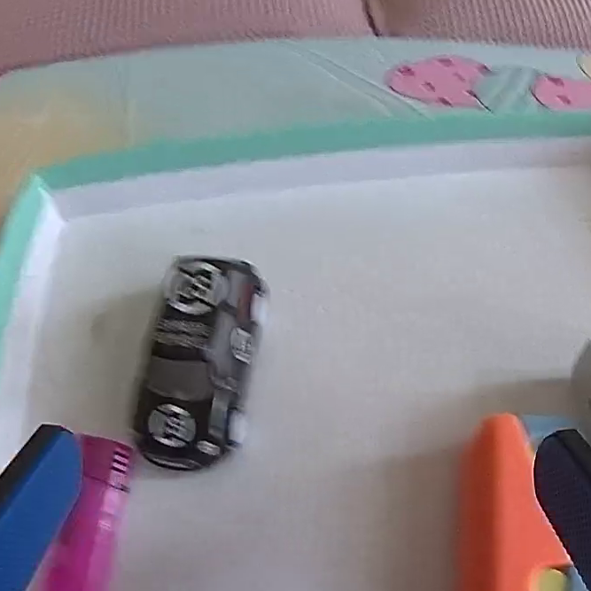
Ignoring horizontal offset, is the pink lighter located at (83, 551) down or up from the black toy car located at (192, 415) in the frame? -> down
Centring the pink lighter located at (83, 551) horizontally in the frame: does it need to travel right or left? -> right
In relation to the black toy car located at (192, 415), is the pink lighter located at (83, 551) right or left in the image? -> left
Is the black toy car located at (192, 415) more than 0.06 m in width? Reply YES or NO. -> NO
